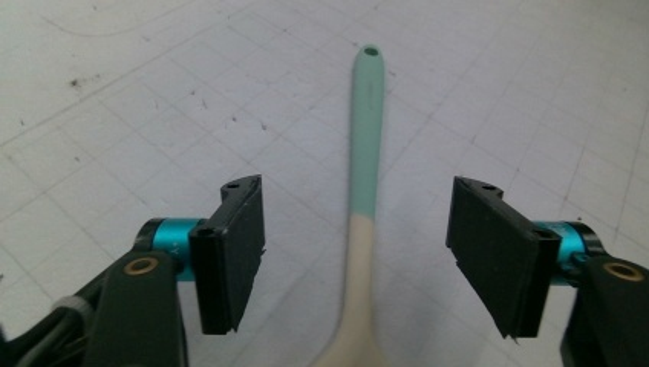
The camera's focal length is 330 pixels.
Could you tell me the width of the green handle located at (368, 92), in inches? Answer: 0.5 inches
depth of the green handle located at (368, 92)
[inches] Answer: 6.4 inches
